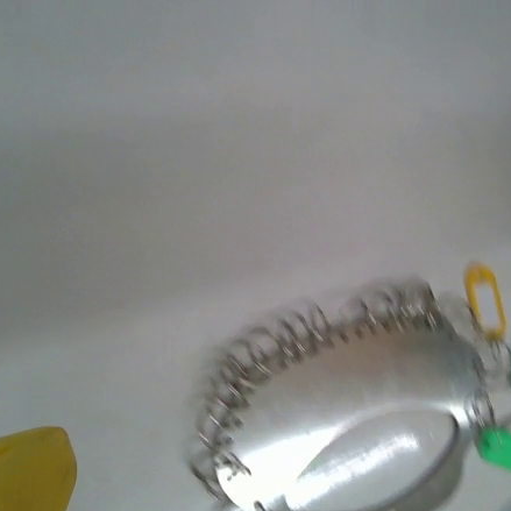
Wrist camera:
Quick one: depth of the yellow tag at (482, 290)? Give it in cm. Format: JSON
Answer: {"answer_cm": 29.8}
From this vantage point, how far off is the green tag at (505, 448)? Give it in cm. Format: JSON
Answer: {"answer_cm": 28.5}
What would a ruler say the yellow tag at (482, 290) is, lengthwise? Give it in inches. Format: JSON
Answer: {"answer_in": 2.0}
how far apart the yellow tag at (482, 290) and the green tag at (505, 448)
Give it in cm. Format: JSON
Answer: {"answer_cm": 10.0}
